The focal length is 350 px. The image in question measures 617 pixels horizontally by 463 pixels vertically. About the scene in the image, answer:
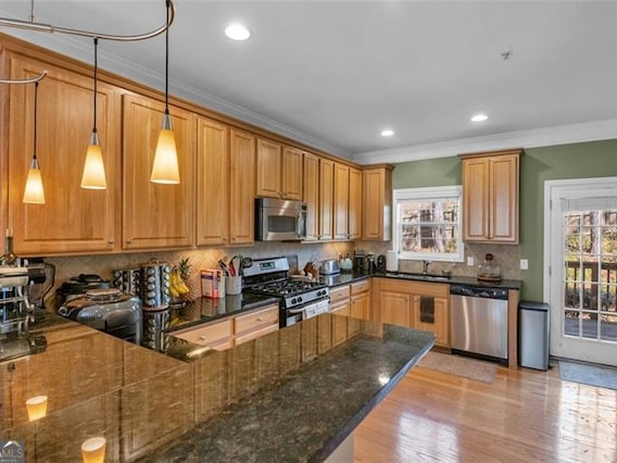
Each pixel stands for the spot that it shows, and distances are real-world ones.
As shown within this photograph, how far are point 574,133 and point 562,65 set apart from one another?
6.27 ft

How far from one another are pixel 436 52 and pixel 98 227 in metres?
2.54

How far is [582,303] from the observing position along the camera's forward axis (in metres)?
4.13

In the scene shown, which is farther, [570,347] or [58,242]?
[570,347]

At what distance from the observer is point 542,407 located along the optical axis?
10.1 ft

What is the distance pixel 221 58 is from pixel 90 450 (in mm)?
2506

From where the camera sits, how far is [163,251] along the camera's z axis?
289 centimetres

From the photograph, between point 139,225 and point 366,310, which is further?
point 366,310

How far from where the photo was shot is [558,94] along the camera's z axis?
124 inches

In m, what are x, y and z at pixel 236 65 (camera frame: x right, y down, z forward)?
(-0.55, -1.25, 2.63)

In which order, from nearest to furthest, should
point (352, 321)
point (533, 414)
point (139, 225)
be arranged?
point (352, 321), point (139, 225), point (533, 414)

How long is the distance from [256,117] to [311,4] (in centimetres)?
194

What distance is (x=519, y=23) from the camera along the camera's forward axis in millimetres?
2103

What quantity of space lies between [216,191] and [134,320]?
1297 millimetres

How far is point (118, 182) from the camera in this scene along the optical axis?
2.31 m

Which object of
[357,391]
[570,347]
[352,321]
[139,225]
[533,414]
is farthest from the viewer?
[570,347]

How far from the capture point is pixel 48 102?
198cm

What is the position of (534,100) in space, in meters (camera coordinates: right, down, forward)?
(2.13, -1.23, 3.31)

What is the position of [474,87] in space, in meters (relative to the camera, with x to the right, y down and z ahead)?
(1.42, -1.23, 3.00)

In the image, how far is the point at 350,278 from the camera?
14.9 ft

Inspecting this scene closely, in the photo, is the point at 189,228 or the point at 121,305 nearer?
the point at 121,305

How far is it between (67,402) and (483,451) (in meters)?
2.63

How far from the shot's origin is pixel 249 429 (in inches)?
30.4
